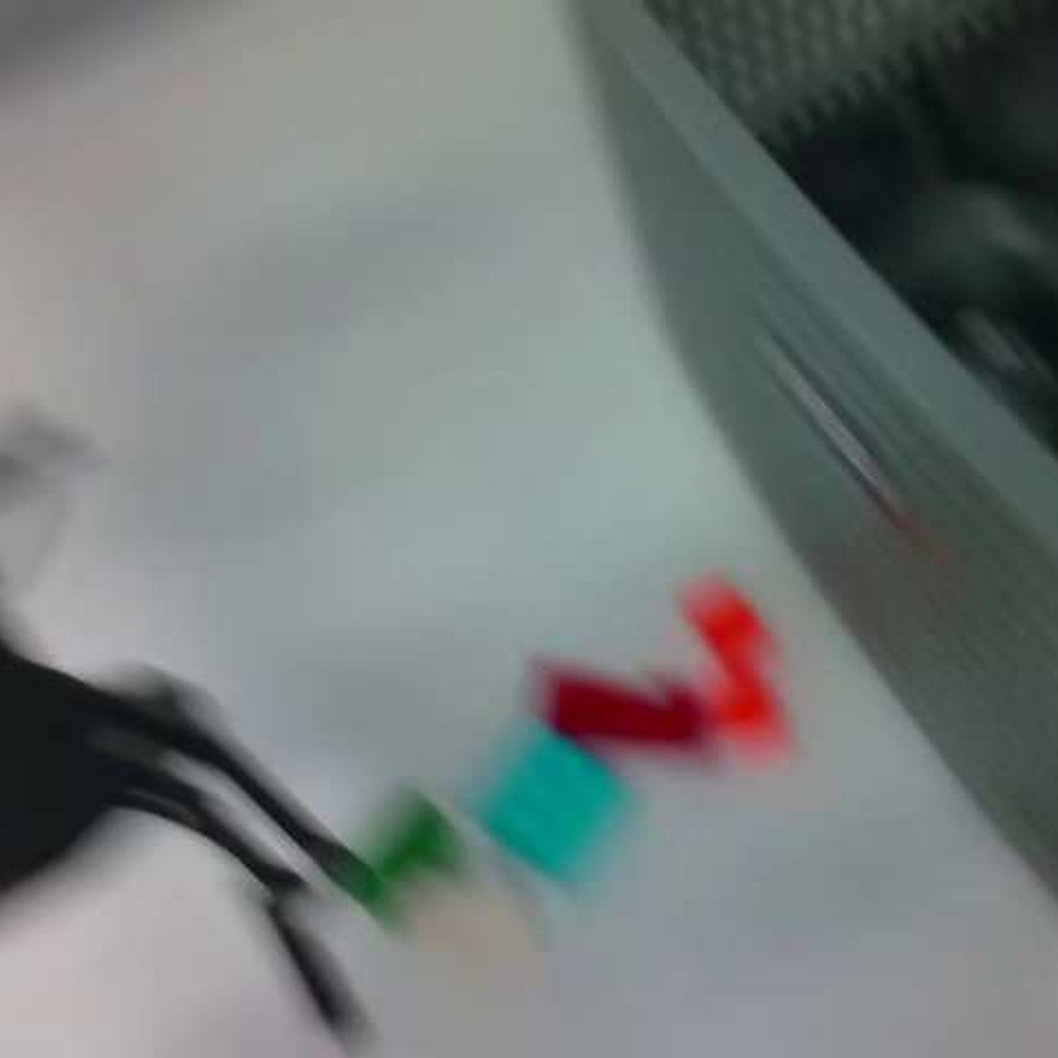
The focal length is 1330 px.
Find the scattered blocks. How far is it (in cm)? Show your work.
Location: (587, 761)
Edge pixels: (518, 861), (585, 750)
Size in the image = sqrt((585 - 518)^2 + (861 - 750)^2) = 130 px
Physical size: about 3.7 cm
Distance from the camera = focal length * physical size / size in the image = 1330 * 3.7 / 130 = 37.9 cm
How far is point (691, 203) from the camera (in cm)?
31.8
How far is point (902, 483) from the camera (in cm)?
27.1
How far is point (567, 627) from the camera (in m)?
0.420
